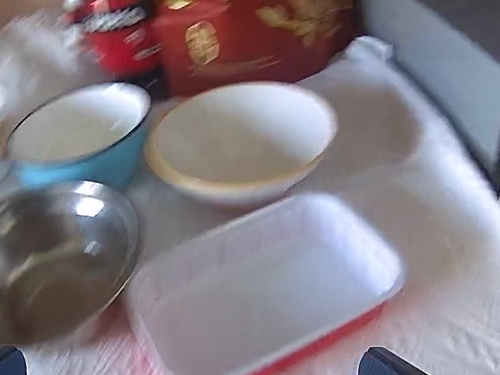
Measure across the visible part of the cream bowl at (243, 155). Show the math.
Actual size ≈ 14.8 cm
Opposite edges: (146, 144), (330, 144)
Size in pixels = 330 − 146 = 184 px
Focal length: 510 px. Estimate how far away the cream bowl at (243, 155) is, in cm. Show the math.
Distance = focal length × actual size ÷ size in pixels = 510 × 14.8 ÷ 184 = 41.0 cm
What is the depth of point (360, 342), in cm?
31.5
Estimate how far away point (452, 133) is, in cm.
39.4
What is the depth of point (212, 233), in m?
0.37
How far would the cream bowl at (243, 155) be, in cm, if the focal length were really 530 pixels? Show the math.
Distance = focal length × actual size ÷ size in pixels = 530 × 14.8 ÷ 184 = 42.6 cm
